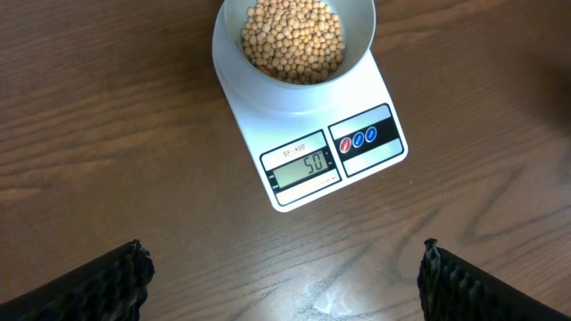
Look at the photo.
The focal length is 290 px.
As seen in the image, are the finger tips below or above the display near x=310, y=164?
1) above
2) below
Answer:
2
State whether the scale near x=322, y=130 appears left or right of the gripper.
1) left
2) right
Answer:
2
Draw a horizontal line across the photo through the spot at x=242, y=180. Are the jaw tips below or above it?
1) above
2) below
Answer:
2
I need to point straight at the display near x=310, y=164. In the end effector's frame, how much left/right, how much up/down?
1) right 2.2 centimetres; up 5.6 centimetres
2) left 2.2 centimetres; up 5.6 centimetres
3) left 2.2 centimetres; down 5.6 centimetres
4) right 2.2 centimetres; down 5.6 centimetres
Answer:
4
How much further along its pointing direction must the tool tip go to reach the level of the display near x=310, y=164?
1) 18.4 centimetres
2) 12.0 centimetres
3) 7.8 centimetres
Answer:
1
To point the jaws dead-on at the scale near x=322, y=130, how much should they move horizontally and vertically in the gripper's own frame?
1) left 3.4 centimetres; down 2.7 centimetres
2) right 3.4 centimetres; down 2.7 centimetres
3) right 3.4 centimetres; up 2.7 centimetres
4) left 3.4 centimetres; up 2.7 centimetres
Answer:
2
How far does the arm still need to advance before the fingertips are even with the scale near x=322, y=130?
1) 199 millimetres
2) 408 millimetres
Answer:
1
